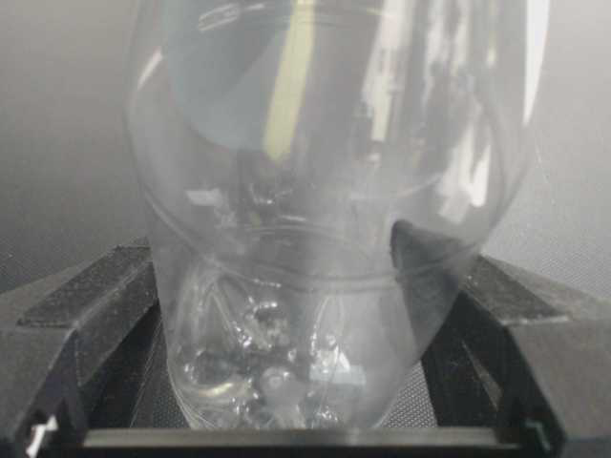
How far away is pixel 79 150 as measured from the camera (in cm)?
17.8

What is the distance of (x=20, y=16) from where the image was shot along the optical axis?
0.193 meters

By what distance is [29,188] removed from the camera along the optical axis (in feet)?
0.558

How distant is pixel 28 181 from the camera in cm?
17.1

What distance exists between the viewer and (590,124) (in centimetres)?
19.5

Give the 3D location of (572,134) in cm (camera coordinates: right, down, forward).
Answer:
(8.9, -2.9, 19.3)

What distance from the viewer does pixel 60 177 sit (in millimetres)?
173

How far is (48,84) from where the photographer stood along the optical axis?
186 mm

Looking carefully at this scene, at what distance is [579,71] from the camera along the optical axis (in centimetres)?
20.4

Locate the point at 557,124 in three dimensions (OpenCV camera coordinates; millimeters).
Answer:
(85, -32, 195)

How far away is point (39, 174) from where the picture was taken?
0.173 metres

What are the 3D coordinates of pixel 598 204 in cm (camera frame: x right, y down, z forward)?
(9.1, -0.6, 18.2)
